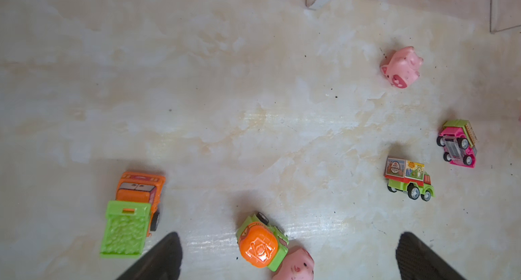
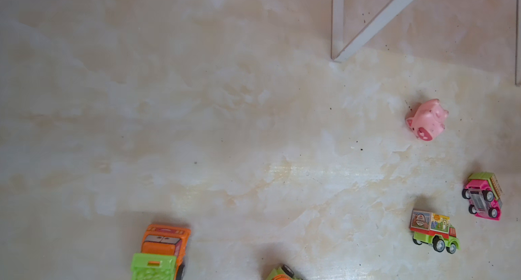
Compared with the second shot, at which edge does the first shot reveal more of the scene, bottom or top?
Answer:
Bottom
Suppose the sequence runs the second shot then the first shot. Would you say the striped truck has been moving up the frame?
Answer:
Yes
